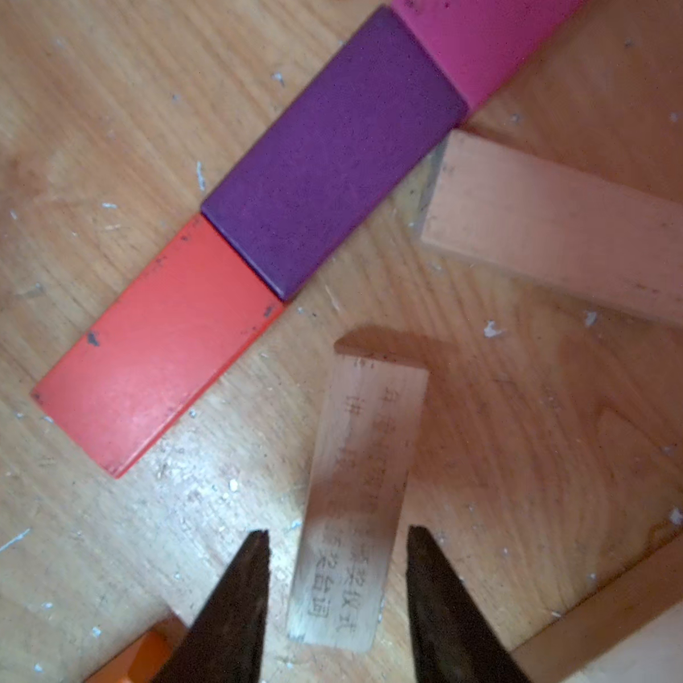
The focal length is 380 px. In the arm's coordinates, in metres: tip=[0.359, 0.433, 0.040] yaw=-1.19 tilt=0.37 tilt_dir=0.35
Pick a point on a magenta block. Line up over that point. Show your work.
Magenta block: pixel (481, 36)
Spot straight below the gripper: (341, 545)
Gap right in the picture ~ 0.030 m
Gap up in the picture ~ 0.113 m
Picture right, in the arm's axes = (cos(yaw), sin(yaw)) = (cos(-1.19), sin(-1.19)) = (0.372, -0.928)
Picture up, in the arm's axes = (-sin(yaw), cos(yaw)) = (0.928, 0.372)
Move = gap right * picture right + gap up * picture up = 0.030 * (0.372, -0.928) + 0.113 * (0.928, 0.372) = (0.116, 0.014) m
Target = tip + move = (0.359, 0.433) + (0.116, 0.014) = (0.475, 0.447) m
Length of the move = sqrt(0.116**2 + 0.014**2) = 0.117 m
Lined up before moving (within 0.02 m)? 0.117 >= 0.02, so no
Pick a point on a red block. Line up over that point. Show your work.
Red block: pixel (197, 307)
Spot straight below the gripper: (341, 545)
Gap right in the picture ~ -0.035 m
Gap up in the picture ~ 0.056 m
Picture right, in the arm's axes = (cos(yaw), sin(yaw)) = (cos(-1.19), sin(-1.19)) = (0.372, -0.928)
Picture up, in the arm's axes = (-sin(yaw), cos(yaw)) = (0.928, 0.372)
Move = gap right * picture right + gap up * picture up = -0.035 * (0.372, -0.928) + 0.056 * (0.928, 0.372) = (0.039, 0.053) m
Target = tip + move = (0.359, 0.433) + (0.039, 0.053) = (0.398, 0.486) m
Length of the move = sqrt(0.039**2 + 0.053**2) = 0.066 m
Lined up before moving (within 0.02 m)? 0.066 >= 0.02, so no
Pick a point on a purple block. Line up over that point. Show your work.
Purple block: pixel (378, 107)
Spot straight below the gripper: (341, 545)
Gap right in the picture ~ 0.008 m
Gap up in the picture ~ 0.098 m
Picture right, in the arm's axes = (cos(yaw), sin(yaw)) = (cos(-1.19), sin(-1.19)) = (0.372, -0.928)
Picture up, in the arm's axes = (-sin(yaw), cos(yaw)) = (0.928, 0.372)
Move = gap right * picture right + gap up * picture up = 0.008 * (0.372, -0.928) + 0.098 * (0.928, 0.372) = (0.094, 0.029) m
Target = tip + move = (0.359, 0.433) + (0.094, 0.029) = (0.453, 0.462) m
Length of the move = sqrt(0.094**2 + 0.029**2) = 0.098 m
Lined up before moving (within 0.02 m)? 0.098 >= 0.02, so no
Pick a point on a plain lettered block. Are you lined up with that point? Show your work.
Plain lettered block: pixel (599, 240)
Spot straight below the gripper: (341, 545)
Gap right in the picture ~ 0.061 m
Gap up in the picture ~ 0.071 m
Picture right, in the arm's axes = (cos(yaw), sin(yaw)) = (cos(-1.19), sin(-1.19)) = (0.372, -0.928)
Picture up, in the arm's axes = (-sin(yaw), cos(yaw)) = (0.928, 0.372)
Move = gap right * picture right + gap up * picture up = 0.061 * (0.372, -0.928) + 0.071 * (0.928, 0.372) = (0.089, -0.030) m
Target = tip + move = (0.359, 0.433) + (0.089, -0.030) = (0.448, 0.403) m
Length of the move = sqrt(0.089**2 + (-0.030)**2) = 0.094 m
Lined up (within 0.02 m)? 0.094 >= 0.02, so no
